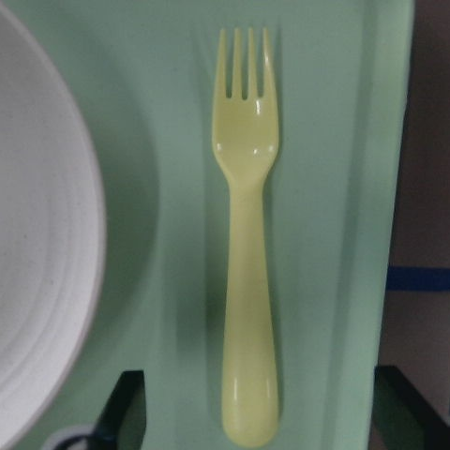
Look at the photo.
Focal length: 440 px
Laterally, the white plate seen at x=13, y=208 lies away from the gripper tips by 9.1 centimeters left.
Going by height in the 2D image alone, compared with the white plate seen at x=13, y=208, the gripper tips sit lower.
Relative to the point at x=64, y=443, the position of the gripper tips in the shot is higher.
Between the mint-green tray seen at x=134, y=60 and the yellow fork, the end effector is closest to the yellow fork.
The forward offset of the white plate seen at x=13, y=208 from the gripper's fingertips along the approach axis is 0.7 centimeters.
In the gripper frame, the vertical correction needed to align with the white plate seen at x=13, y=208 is 6.4 centimeters up.
